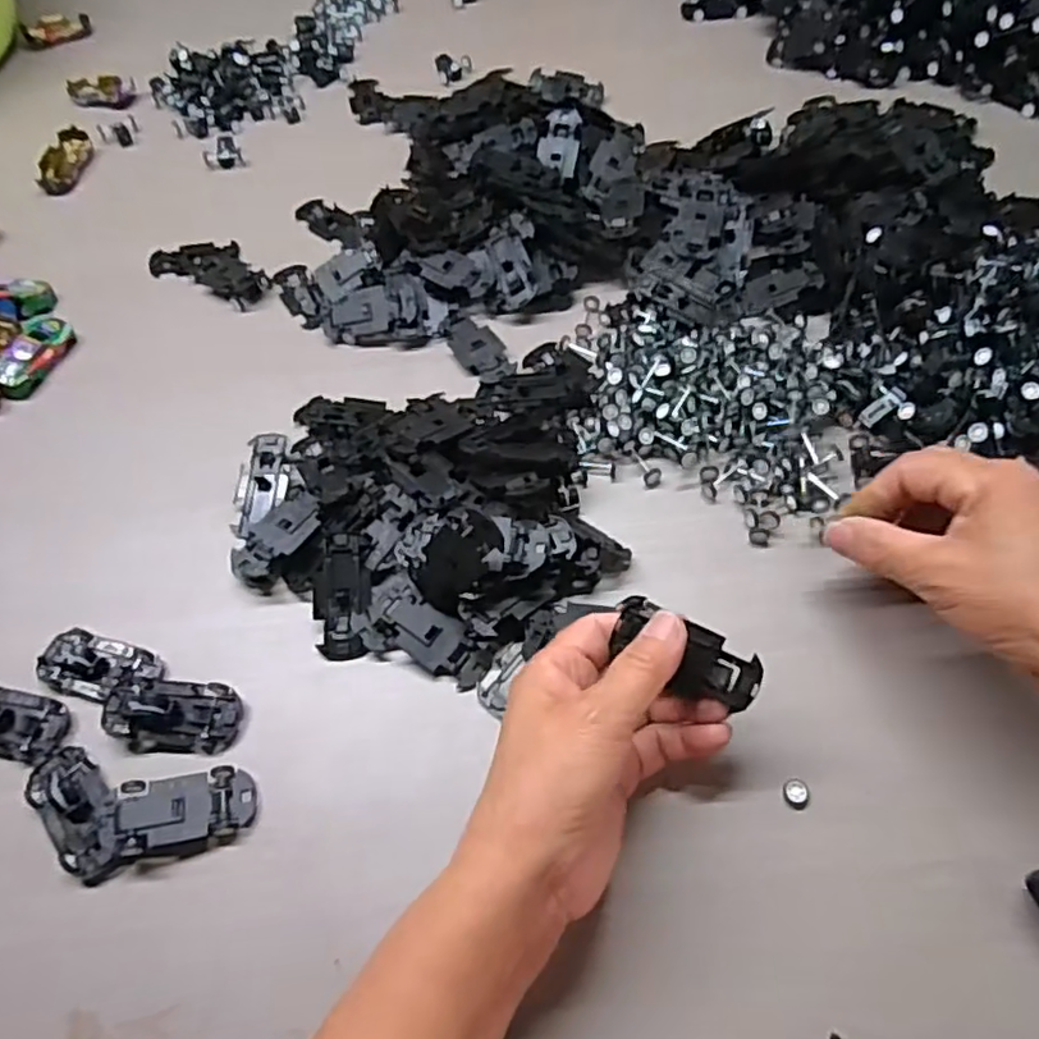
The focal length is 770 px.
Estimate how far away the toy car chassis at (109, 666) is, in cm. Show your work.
Edges: (50, 641), (165, 677)
Physical size ≈ 6.2 cm
Size in pixels = √((165 − 50)² + (677 − 641)²) = 121 px
Distance from the camera = focal length × physical size / size in pixels = 770 × 6.2 / 121 = 39.5 cm
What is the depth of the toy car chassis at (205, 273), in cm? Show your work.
Edges: (153, 252), (266, 295)
Physical size ≈ 8.8 cm
Size in pixels = √((266 − 153)² + (295 − 252)²) = 121 px
Distance from the camera = focal length × physical size / size in pixels = 770 × 8.8 / 121 = 56.0 cm
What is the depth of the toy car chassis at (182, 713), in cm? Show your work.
Edges: (101, 714), (245, 719)
Physical size ≈ 7.0 cm
Size in pixels = √((245 − 101)² + (719 − 714)²) = 144 px
Distance from the camera = focal length × physical size / size in pixels = 770 × 7.0 / 144 = 37.4 cm
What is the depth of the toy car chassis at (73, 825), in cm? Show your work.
Edges: (48, 756), (112, 877)
Physical size ≈ 6.4 cm
Size in pixels = √((112 − 48)² + (877 − 756)²) = 137 px
Distance from the camera = focal length × physical size / size in pixels = 770 × 6.4 / 137 = 36.0 cm
